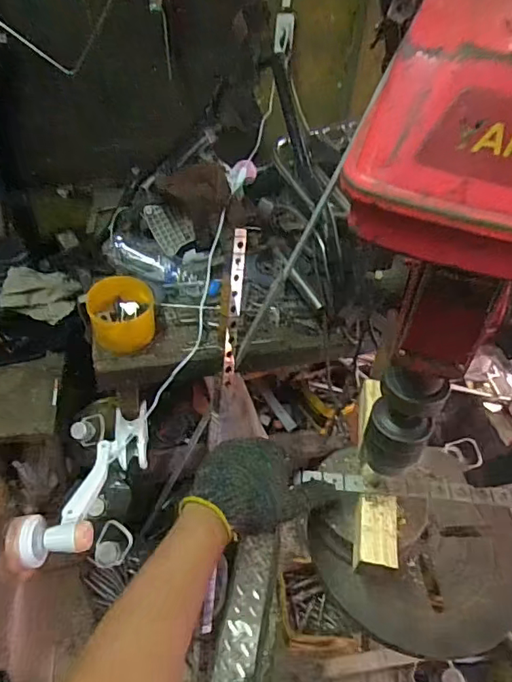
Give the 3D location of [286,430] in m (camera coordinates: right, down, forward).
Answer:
(0.068, 0.201, 1.131)

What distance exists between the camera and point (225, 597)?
43.16 inches

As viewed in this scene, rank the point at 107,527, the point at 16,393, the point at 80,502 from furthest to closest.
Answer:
the point at 16,393
the point at 107,527
the point at 80,502

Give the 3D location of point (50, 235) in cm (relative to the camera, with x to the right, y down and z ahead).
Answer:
(-51.7, -26.6, 127.2)

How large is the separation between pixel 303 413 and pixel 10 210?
834mm

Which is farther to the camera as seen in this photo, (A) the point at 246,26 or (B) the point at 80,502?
(A) the point at 246,26

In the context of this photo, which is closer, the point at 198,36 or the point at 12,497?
the point at 198,36

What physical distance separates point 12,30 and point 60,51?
9.5 cm

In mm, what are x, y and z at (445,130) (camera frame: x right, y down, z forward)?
(83, -93, 223)

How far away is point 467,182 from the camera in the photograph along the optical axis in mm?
225

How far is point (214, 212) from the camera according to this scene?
937 millimetres

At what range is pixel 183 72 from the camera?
111.5 cm

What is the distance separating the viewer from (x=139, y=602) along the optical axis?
378 mm

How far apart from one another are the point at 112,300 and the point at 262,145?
463mm

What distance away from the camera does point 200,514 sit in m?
0.446

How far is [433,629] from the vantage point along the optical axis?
0.517 meters

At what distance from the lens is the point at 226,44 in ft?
3.691

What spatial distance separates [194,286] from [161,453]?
37.8cm

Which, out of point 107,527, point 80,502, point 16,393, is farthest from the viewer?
point 16,393

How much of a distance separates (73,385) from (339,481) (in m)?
0.910

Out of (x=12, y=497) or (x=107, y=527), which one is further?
(x=12, y=497)

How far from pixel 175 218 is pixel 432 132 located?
32.17 inches

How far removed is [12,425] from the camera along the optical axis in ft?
3.785
